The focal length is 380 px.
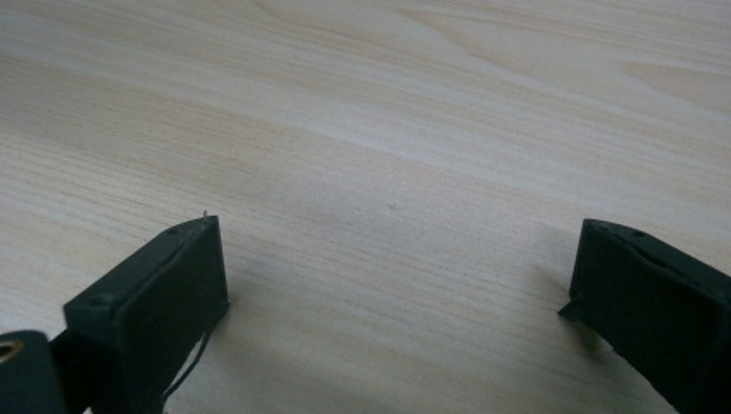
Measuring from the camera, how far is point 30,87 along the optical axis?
0.133 m

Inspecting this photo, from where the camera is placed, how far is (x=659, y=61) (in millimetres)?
139

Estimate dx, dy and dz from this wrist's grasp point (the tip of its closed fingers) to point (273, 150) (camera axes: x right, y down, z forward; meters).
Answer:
(-0.038, -0.024, 0.007)

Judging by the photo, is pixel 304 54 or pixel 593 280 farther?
pixel 304 54

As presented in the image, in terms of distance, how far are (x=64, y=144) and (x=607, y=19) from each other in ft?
0.674

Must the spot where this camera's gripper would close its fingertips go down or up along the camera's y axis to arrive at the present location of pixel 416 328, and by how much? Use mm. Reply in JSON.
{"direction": "down", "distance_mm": 24}

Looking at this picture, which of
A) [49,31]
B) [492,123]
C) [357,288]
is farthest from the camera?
[49,31]

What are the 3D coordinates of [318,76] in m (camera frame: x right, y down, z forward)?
(-0.017, -0.047, 0.135)

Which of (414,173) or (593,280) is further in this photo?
(414,173)

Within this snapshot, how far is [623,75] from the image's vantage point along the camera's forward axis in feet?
0.445

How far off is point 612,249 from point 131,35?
17.5cm

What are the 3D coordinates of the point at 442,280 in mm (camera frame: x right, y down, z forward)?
(21, 20, 100)

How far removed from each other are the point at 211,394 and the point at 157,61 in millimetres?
118

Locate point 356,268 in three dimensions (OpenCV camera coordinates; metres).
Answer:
(-0.002, 0.017, 0.102)

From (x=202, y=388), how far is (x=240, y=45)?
4.66 inches

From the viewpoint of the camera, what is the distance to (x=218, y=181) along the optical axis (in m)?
0.114

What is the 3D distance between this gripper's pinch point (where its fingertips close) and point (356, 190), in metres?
0.016

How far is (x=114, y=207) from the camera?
0.110 meters

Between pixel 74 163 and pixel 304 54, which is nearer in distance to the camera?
pixel 74 163

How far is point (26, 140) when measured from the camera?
0.399ft

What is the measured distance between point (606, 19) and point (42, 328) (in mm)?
215

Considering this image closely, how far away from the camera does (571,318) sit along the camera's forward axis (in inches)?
3.71

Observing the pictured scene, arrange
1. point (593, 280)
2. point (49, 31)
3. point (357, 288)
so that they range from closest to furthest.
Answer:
1. point (593, 280)
2. point (357, 288)
3. point (49, 31)

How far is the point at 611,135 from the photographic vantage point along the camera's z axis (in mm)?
123

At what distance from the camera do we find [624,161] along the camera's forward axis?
0.118 meters

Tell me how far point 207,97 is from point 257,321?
0.265ft

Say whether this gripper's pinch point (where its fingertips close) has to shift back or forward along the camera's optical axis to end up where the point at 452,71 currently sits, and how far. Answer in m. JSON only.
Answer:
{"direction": "forward", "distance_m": 0.024}
